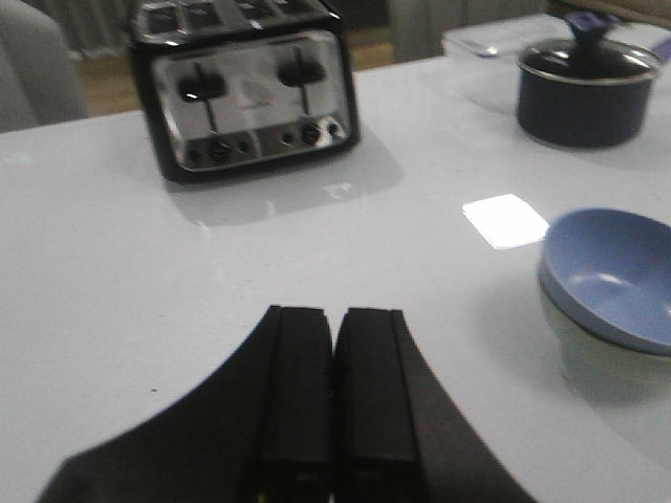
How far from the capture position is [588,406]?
364mm

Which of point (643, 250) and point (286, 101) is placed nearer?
point (643, 250)

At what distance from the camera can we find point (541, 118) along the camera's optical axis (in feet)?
2.212

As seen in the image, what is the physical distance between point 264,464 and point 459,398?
1.090ft

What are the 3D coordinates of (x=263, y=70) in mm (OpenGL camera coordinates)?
(-84, 182, -595)

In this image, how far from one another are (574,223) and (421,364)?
1.191 feet

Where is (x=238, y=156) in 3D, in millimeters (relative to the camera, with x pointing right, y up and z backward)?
(-121, 88, -635)

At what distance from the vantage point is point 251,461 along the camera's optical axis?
0.229ft

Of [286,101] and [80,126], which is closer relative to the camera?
[286,101]

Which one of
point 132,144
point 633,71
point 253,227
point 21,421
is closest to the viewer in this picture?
point 21,421

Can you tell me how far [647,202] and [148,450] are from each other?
611mm

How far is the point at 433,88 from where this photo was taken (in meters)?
0.868

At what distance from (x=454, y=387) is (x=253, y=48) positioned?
0.416 metres

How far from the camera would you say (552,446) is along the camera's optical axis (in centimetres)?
34.2

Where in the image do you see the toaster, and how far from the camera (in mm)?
(242,89), 600 mm

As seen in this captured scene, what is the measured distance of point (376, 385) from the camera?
0.294ft

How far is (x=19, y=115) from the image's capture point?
144.5 centimetres

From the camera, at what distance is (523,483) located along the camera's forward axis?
0.324m
